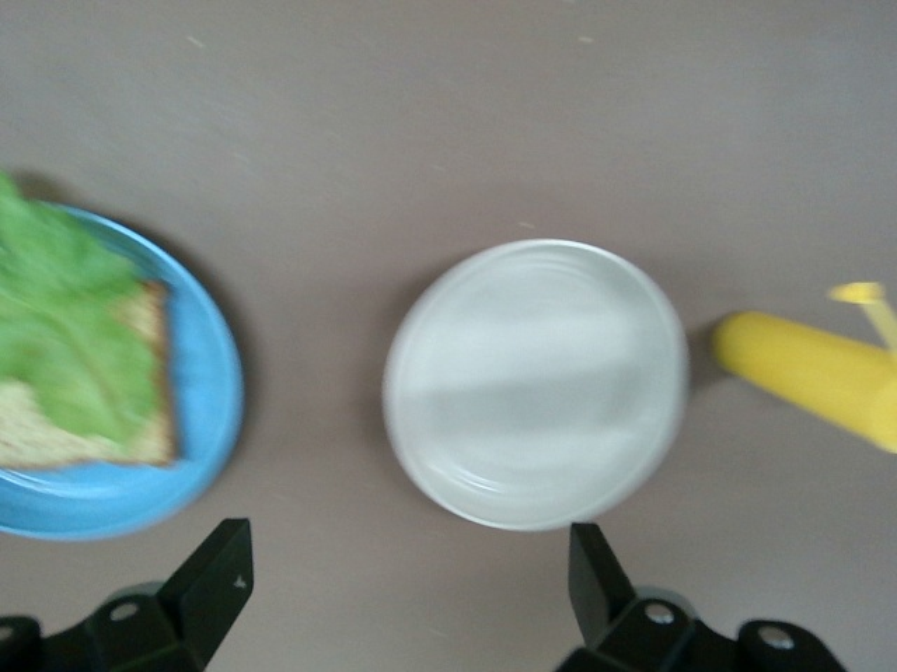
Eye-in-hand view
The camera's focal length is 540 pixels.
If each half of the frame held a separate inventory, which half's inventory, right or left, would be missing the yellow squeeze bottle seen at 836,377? left
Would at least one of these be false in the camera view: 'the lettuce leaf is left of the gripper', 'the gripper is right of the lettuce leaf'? no
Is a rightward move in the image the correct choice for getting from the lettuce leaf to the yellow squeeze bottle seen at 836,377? yes
